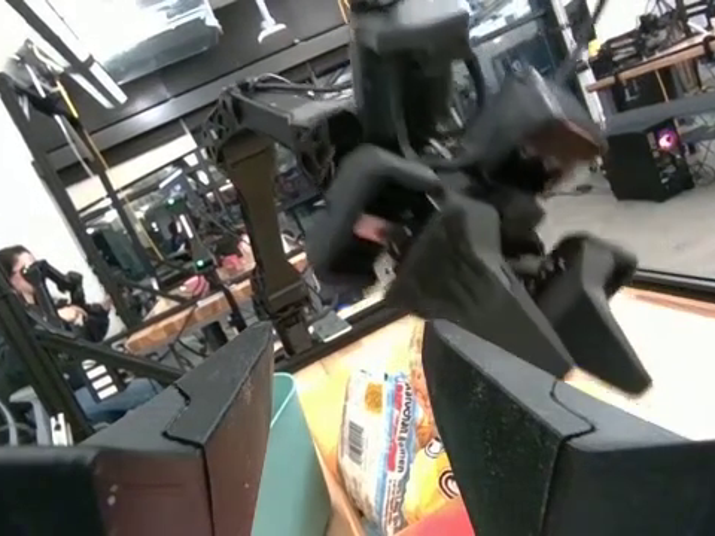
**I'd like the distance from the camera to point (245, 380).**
7.5 cm

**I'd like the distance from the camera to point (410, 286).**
22.4 cm

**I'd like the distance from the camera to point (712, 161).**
341.9 cm

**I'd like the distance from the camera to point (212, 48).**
389.3 cm

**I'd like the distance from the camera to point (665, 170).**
324.5 cm

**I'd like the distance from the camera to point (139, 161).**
380.8 cm

